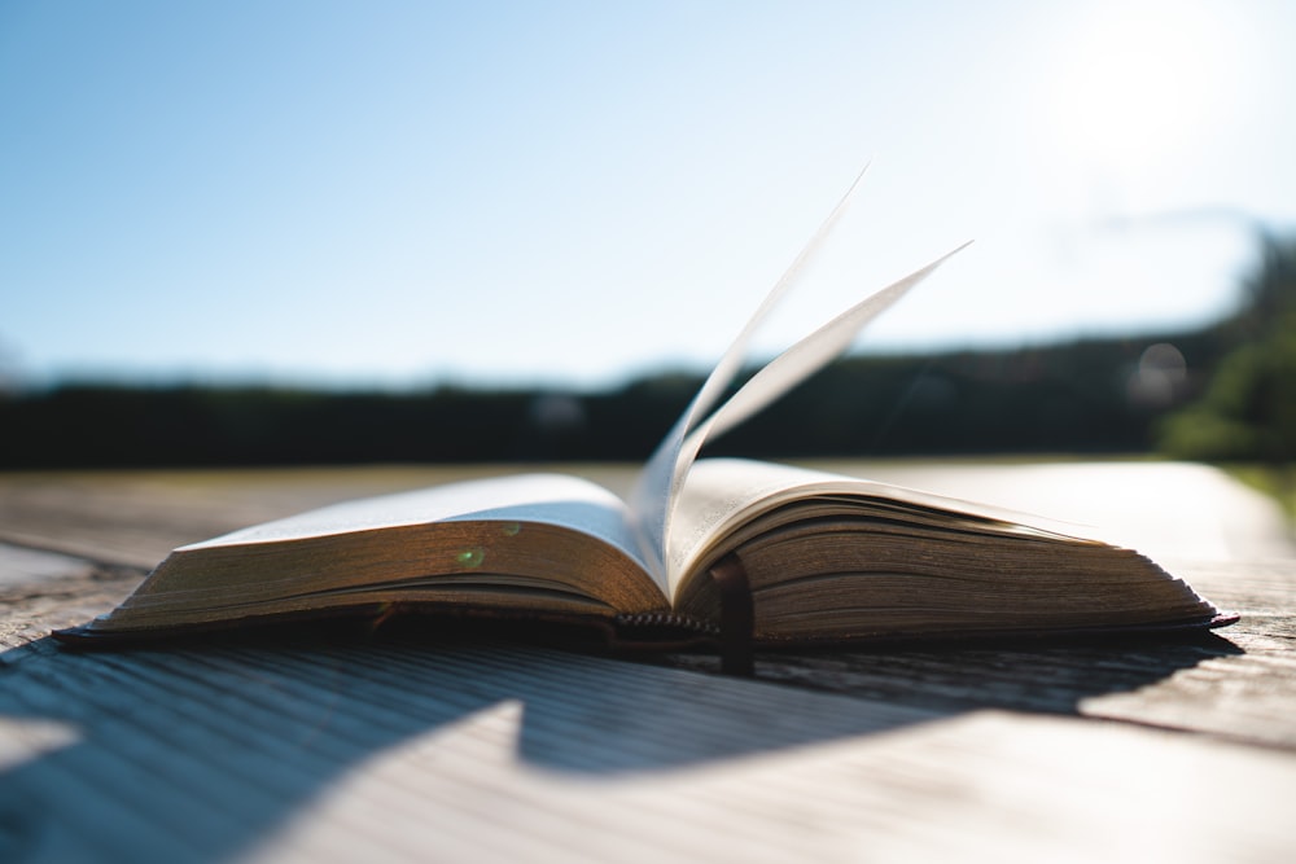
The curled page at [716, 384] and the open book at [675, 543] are 0.042 meters apart.
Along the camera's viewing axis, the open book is 0.229 meters out.
